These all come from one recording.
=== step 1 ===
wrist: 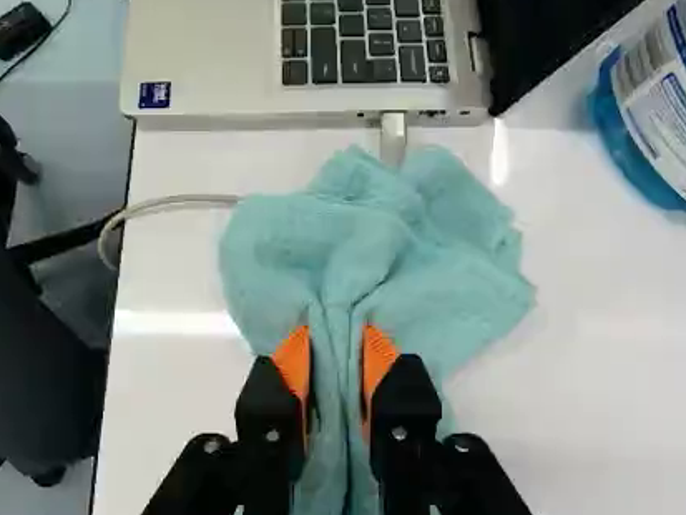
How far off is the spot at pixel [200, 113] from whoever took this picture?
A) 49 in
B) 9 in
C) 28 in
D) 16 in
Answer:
B
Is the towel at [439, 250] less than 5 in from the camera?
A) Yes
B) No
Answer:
B
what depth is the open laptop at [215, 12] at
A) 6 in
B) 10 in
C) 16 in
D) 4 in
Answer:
B
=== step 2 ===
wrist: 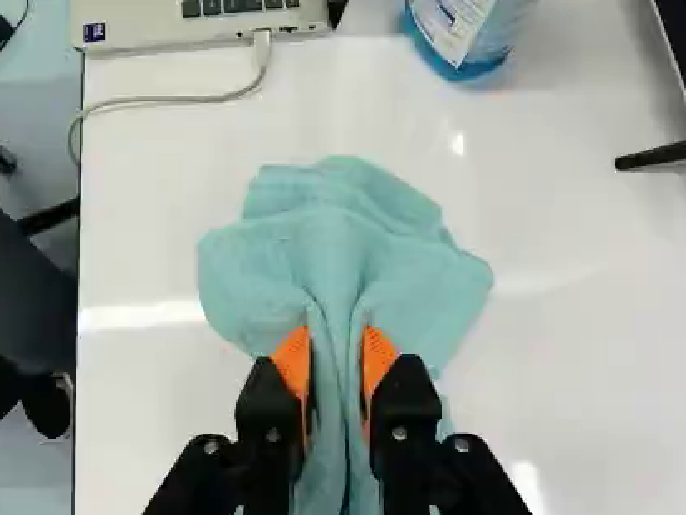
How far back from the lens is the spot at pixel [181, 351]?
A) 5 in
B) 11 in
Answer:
B
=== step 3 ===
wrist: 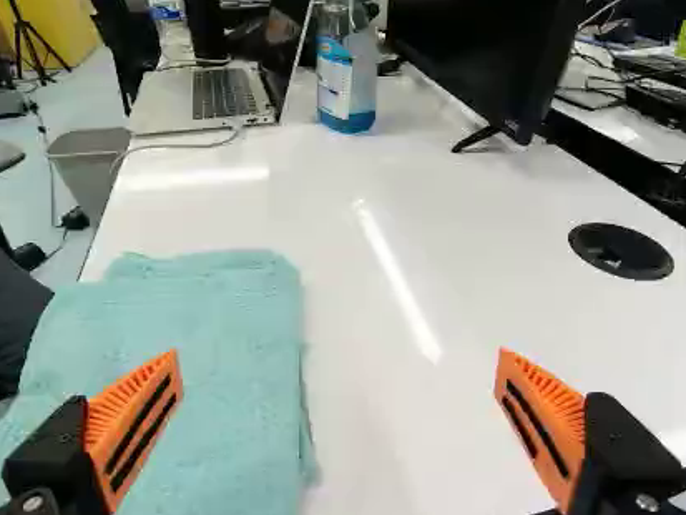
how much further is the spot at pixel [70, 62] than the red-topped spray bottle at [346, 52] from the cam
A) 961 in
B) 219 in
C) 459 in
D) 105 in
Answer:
D
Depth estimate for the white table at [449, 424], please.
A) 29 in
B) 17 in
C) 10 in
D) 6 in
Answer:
C
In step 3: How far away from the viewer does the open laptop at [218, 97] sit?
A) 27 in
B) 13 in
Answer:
A
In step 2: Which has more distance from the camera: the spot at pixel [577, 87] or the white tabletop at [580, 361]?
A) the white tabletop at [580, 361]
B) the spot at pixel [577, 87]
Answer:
B
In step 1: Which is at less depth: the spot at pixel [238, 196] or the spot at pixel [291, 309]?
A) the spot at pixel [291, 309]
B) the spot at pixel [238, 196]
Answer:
A
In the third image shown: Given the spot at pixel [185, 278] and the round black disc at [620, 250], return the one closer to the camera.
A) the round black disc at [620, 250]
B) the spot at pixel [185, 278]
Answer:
B
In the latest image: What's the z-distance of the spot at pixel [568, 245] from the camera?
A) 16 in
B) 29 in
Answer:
A
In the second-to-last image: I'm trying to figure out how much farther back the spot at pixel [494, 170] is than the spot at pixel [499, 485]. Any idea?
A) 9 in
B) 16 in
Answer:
A
